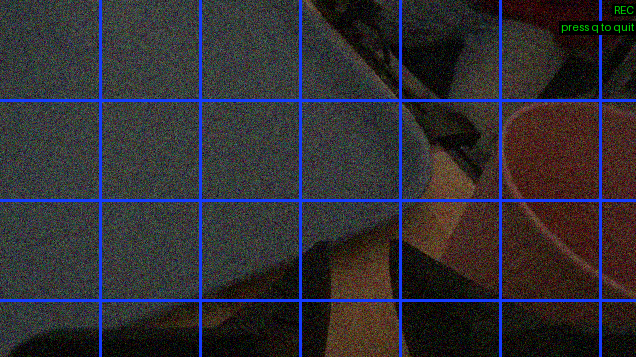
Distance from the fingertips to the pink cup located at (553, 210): 100 mm.
